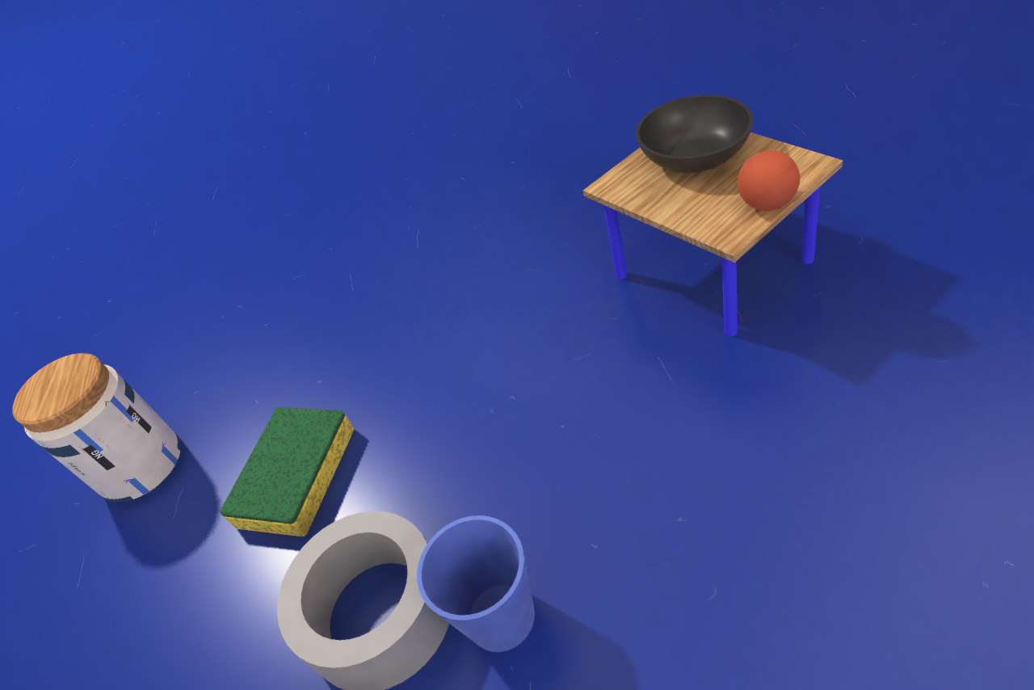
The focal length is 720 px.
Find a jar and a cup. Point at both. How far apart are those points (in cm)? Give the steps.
Jar: at (97, 427), depth: about 58.9 cm
Cup: at (478, 581), depth: about 50.3 cm
Gap across the image: about 33.0 cm
Depth gap = 58.9 - 50.3 = 8.6 cm
Total distance = sqrt(gap across the image^2 + depth gap^2) = sqrt(33.0^2 + 8.6^2) = 34.1 cm
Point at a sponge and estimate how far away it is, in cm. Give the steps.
Pixel: (288, 471)
Edge pixels: (259, 531), (314, 409)
Size in the image = sqrt((314 - 259)^2 + (531 - 409)^2) = 134 px
Physical size: about 11.1 cm
Depth = focal length * physical size / size in the image = 720 * 11.1 / 134 = 59.6 cm
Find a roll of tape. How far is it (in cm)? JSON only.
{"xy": [324, 586], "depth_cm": 52.2}
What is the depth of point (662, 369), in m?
0.615
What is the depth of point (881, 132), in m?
0.764
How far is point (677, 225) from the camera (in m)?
0.575
